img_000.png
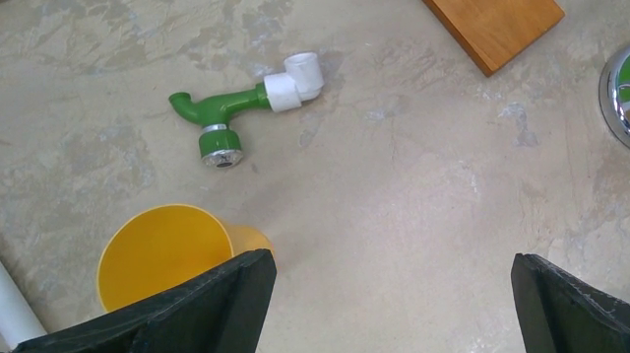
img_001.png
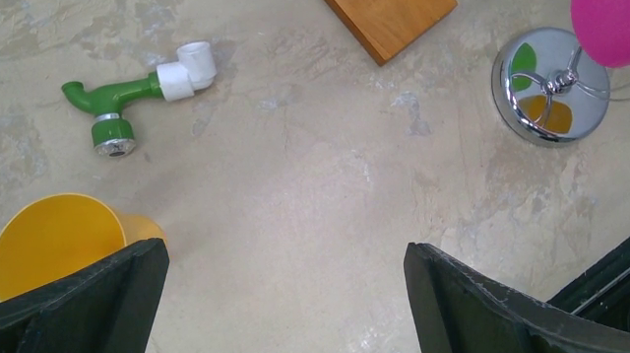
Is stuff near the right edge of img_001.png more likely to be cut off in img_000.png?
yes
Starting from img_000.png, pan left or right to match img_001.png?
right
